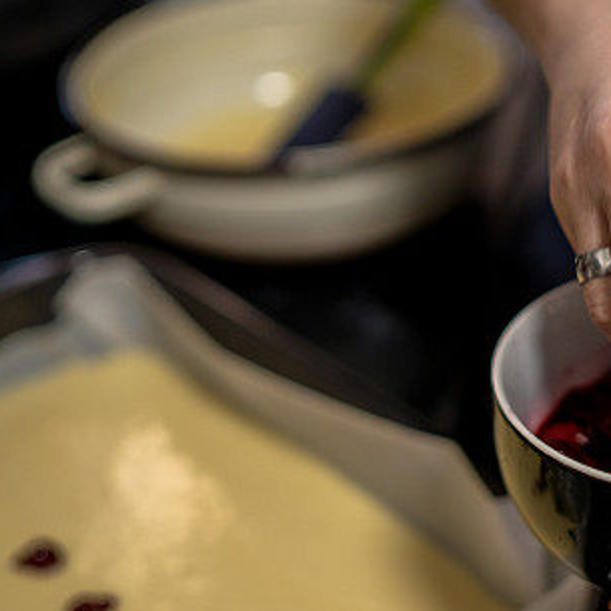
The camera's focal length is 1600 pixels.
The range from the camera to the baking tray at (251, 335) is 71 cm.
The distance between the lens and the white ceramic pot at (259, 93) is 92 cm.
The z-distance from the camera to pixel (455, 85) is 89 cm.
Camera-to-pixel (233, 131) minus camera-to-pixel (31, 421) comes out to 17 cm.
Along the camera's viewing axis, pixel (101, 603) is 64 cm out.
